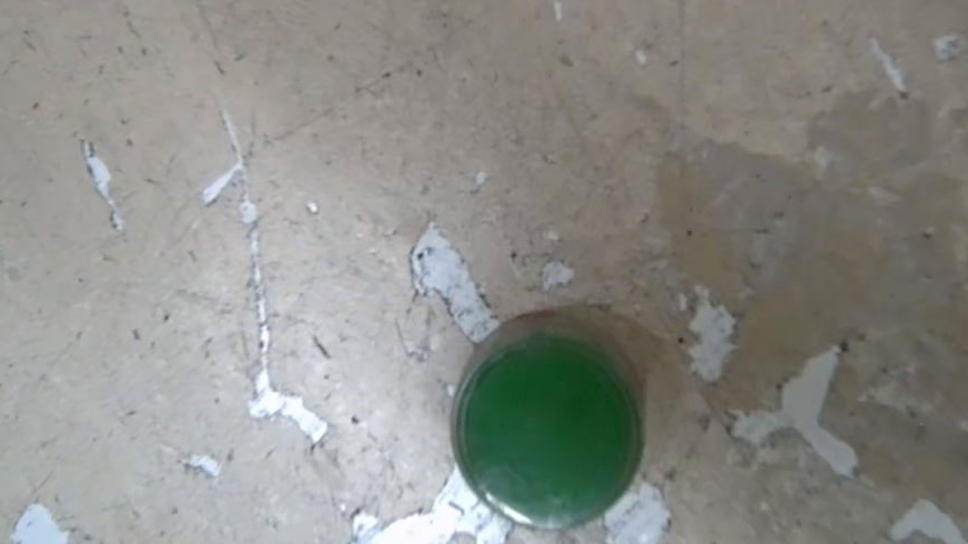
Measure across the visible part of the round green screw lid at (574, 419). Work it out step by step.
Physical size ≈ 3.2 cm
Endpoints: (451, 419), (643, 419)
Apparent size = 643 − 451 = 192 px
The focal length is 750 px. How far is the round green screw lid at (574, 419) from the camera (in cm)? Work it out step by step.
Distance from the camera = focal length × physical size / apparent size = 750 × 3.2 / 192 = 12.5 cm
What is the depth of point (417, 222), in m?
0.135
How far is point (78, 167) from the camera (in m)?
0.139
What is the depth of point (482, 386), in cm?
12.6
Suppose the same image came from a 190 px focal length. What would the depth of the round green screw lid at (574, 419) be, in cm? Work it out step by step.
Distance from the camera = focal length × physical size / apparent size = 190 × 3.2 / 192 = 3.2 cm
